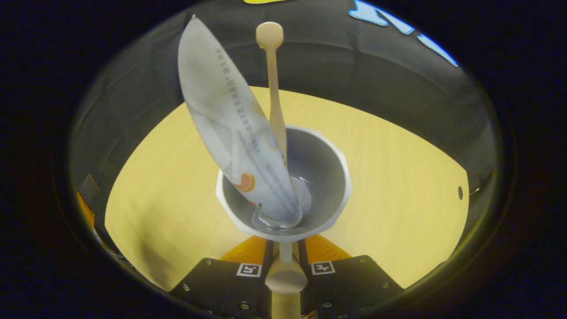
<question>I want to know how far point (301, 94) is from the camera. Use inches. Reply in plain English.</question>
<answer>Point (301, 94) sits about 13.9 inches away.</answer>
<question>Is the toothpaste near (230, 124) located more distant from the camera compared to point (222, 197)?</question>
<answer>No</answer>
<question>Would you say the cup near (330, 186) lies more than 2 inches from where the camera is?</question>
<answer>Yes</answer>
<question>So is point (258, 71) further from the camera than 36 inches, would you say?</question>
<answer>No</answer>
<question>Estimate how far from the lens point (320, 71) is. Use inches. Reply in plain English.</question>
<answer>Approximately 14.2 inches.</answer>
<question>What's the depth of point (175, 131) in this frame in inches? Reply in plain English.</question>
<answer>I'd estimate 10.6 inches.</answer>
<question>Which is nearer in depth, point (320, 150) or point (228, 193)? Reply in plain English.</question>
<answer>The closer one is point (228, 193).</answer>
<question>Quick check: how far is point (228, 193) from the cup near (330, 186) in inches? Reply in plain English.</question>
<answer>approx 2.7 inches</answer>
